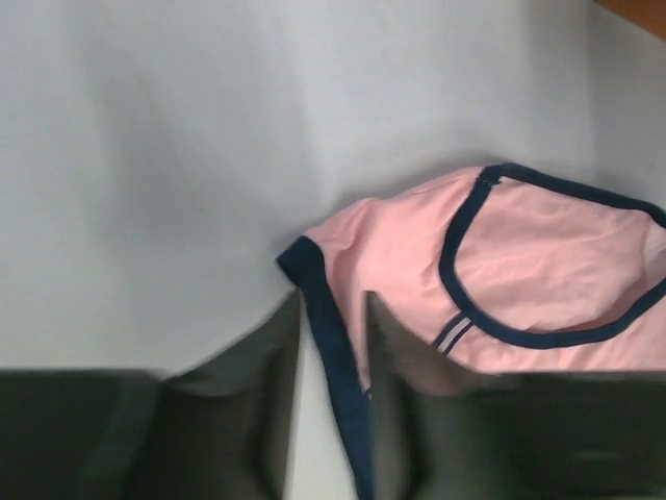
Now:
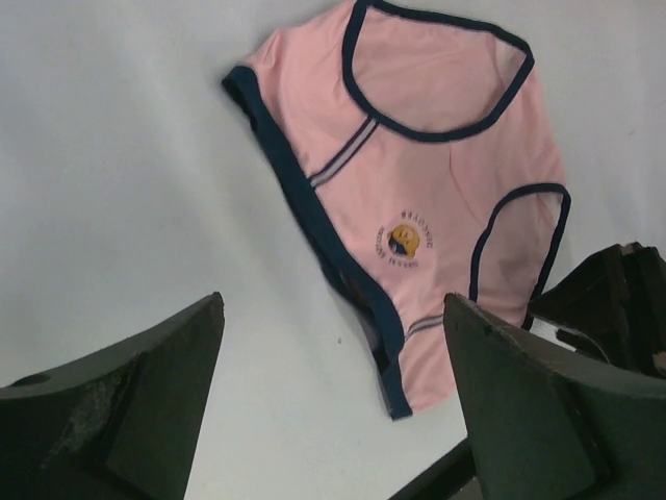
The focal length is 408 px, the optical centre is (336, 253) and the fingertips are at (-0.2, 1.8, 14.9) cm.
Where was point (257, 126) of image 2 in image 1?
[313, 316]
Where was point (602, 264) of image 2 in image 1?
out of view
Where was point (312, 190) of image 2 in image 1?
[367, 404]
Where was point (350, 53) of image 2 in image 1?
[458, 237]
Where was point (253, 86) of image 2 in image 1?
[317, 268]
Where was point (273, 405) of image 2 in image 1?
out of view
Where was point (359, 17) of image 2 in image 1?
[482, 193]
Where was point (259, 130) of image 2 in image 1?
[314, 321]
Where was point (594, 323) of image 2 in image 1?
out of view
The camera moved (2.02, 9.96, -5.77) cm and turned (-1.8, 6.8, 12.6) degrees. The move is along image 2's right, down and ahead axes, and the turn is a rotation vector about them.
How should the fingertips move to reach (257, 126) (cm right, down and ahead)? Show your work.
Same point in image 1: (313, 316)
Lens distortion: small
Corrected for the turn = (313, 316) rotated by (1.8, -6.8, -12.6) degrees = (278, 313)
Shift in y = 313 - 126 = 187 px
Pixels from centre = 313 - 253 = 60 px
Depth = (focal length · move down - pixels from centre · move ahead) / shift = (408 · 9.96 - 60 · (-5.77)) / 187 = (4063.68 - (-346.2)) / 187 = 4409.88 / 187 = 23.6 cm
Right of the camera = (x - centre x) · depth / focal length = (257 - 336) · 23.6 / 408 = -4.6 cm
Down from the camera = (y - centre y) · depth / focal length = (126 - 253) · 23.6 / 408 = -7.3 cm
Offset = (right, down, depth) - fingertips = (-4.6, -7.3, 23.6) - (-0.2, 1.8, 14.9) = (-4.4, -9.1, 8.7) cm
If I closed now, would that point be between the fingertips? no
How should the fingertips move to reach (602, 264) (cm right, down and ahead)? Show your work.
Same point in image 1: out of view, so can't triangulate
Depth by eye ≈ 27.5 cm
Right of the camera ≈ 18.1 cm
Down from the camera ≈ 0.7 cm
Offset = (right, down, depth) - fingertips = (18.1, 0.7, 27.5) - (-0.2, 1.8, 14.9) = (18.3, -1.1, 12.6) cm
If I closed now, would that point be between the fingertips? no
